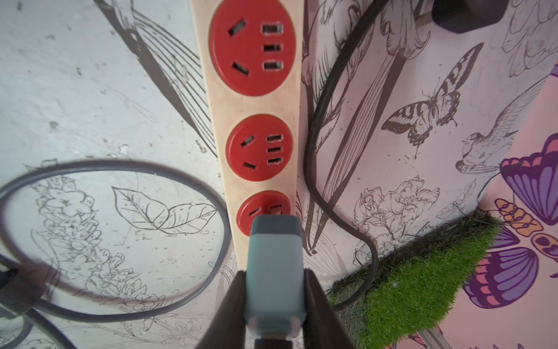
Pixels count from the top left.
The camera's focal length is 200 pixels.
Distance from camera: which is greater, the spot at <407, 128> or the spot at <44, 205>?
The spot at <407, 128>.
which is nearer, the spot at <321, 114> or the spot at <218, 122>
The spot at <218, 122>.
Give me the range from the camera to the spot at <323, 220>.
200 mm.
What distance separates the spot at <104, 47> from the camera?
90 mm.
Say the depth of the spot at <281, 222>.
103 mm.
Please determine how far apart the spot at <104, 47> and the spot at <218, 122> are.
61 mm.
